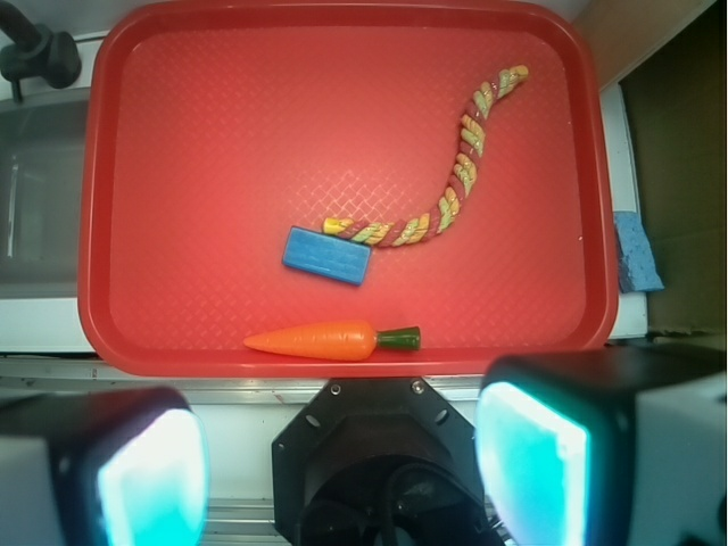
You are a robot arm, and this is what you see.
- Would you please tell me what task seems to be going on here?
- A gripper seems to be positioned to pick up or move objects on a tray.
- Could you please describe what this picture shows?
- A red tray seen from above holds a twisted multicoloured rope, a blue block and an orange toy carrot, with a dark gripper with glowing blue-green fingertips at the bottom edge and part of a grey sink on the left.
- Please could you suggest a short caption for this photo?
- Gripper view of objects on a red tray
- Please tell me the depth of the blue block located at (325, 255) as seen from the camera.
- 276 millimeters
